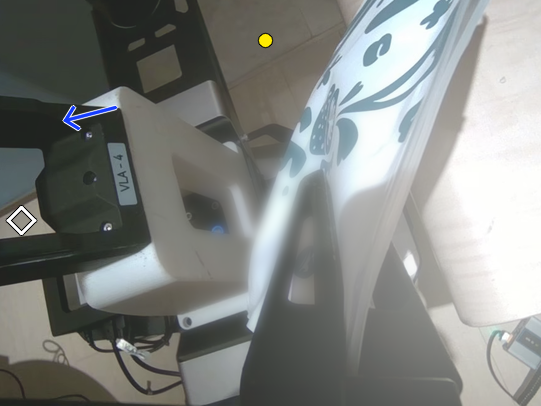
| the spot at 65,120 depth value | 9 inches. |
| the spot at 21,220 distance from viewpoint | 63 inches. |
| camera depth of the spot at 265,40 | 50 inches. |
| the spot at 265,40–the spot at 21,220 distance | 46 inches. |
